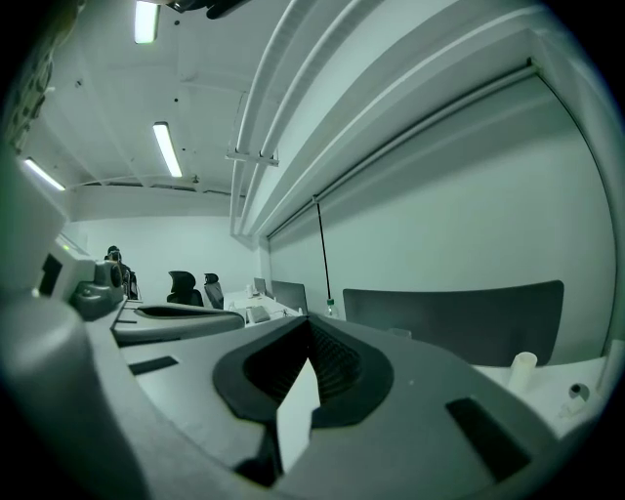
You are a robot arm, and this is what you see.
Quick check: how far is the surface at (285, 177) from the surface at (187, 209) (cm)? 295.2 centimetres.
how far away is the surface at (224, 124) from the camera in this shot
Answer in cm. 158.4 centimetres.
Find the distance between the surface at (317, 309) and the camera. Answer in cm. 140.5 centimetres.
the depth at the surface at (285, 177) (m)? 1.324 metres.
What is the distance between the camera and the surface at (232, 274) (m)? 2.948 metres.
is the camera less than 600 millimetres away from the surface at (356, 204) No.
